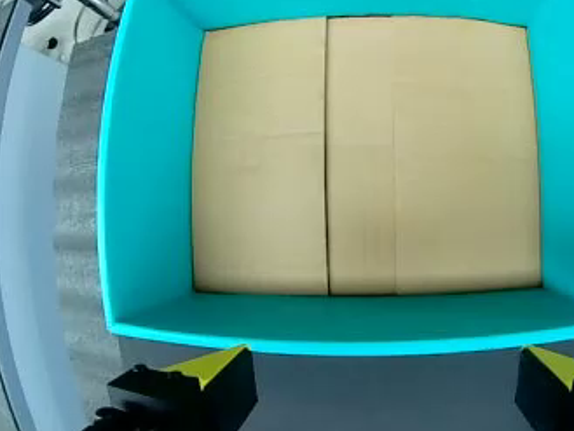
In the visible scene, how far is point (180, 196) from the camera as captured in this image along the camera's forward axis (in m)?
0.36

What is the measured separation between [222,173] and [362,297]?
184mm

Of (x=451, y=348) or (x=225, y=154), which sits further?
(x=225, y=154)

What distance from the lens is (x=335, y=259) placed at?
13.49 inches

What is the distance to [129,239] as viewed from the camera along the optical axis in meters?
0.28

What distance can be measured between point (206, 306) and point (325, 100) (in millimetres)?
220

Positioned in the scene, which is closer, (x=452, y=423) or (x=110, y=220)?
(x=110, y=220)

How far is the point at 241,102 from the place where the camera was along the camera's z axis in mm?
367

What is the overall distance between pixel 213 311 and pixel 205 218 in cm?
11.0

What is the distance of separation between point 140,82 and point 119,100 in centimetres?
3.3

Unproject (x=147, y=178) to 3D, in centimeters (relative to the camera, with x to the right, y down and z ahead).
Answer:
(-12.5, -3.1, 30.8)

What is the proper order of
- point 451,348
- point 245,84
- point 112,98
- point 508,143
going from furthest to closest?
point 245,84
point 508,143
point 112,98
point 451,348

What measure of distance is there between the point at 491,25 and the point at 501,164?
15.3cm

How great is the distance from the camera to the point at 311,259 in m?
0.35

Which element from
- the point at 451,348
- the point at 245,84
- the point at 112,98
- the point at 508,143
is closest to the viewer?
the point at 451,348

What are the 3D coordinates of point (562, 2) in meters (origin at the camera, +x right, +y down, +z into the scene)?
(0.212, -0.182, 0.202)

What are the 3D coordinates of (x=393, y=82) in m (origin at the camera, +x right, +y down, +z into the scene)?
(0.098, -0.129, 0.329)

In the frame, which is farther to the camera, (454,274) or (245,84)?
(245,84)

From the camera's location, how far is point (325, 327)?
0.806 ft

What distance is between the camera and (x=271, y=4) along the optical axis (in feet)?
1.07

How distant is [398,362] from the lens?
331 millimetres

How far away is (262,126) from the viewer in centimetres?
36.1

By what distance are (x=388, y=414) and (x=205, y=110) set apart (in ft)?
1.22
